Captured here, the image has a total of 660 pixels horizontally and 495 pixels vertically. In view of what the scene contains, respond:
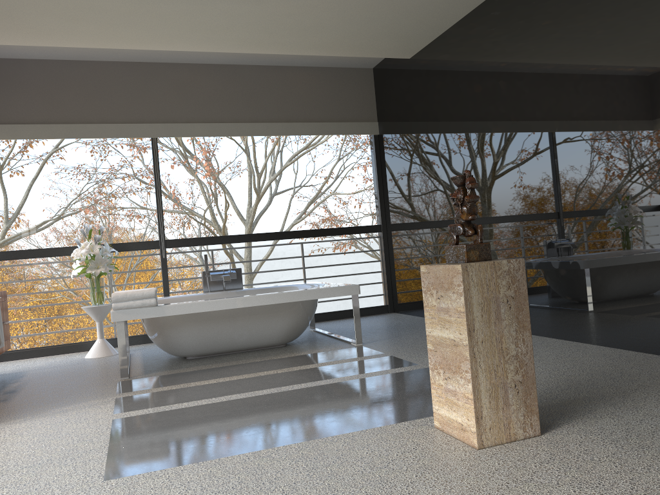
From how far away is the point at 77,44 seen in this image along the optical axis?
4.98 m

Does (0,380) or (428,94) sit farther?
(428,94)

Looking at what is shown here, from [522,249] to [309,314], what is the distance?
1.86 m

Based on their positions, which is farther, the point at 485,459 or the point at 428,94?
the point at 428,94

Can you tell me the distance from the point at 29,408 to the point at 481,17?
4.49 m

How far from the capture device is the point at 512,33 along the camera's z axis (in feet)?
14.7

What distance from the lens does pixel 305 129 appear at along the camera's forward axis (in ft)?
21.9

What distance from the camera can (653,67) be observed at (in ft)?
10.9

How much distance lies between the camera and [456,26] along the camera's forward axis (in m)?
5.22

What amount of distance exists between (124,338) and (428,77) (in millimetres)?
3785

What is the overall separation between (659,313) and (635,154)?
3.19ft

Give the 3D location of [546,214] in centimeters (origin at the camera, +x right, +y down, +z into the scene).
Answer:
(162, -20, 428)

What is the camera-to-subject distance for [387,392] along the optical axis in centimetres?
312

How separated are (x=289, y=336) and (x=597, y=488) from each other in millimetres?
3430

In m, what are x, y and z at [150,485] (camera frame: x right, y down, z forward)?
(-0.65, 0.88, 2.07)

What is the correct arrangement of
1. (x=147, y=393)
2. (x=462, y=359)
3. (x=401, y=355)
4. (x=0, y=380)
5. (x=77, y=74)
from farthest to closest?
(x=77, y=74) > (x=0, y=380) > (x=401, y=355) > (x=147, y=393) > (x=462, y=359)

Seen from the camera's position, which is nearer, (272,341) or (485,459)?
(485,459)

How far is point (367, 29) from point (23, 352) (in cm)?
455

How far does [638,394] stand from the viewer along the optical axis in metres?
2.68

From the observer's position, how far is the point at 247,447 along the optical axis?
7.87 ft

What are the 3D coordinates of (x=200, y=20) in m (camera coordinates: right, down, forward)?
(-1.07, -1.82, 4.70)

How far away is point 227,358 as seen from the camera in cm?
470

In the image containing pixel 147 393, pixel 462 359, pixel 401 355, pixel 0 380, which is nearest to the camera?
pixel 462 359
